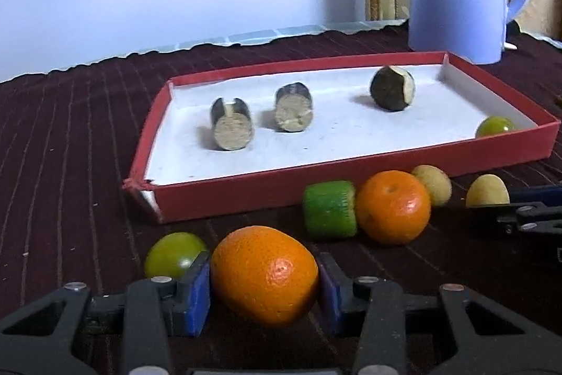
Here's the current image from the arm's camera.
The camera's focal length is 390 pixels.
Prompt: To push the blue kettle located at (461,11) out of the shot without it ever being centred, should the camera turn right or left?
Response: left

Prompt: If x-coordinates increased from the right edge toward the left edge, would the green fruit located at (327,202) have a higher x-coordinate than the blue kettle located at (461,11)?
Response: yes

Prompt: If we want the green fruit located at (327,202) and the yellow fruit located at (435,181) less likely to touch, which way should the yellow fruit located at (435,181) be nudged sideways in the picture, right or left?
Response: right

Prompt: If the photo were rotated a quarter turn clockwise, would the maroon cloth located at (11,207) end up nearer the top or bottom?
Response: top

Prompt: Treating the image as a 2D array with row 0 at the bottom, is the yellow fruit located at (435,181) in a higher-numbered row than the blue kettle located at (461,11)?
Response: no

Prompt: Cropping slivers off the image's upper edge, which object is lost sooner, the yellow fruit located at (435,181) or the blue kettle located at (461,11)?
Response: the blue kettle

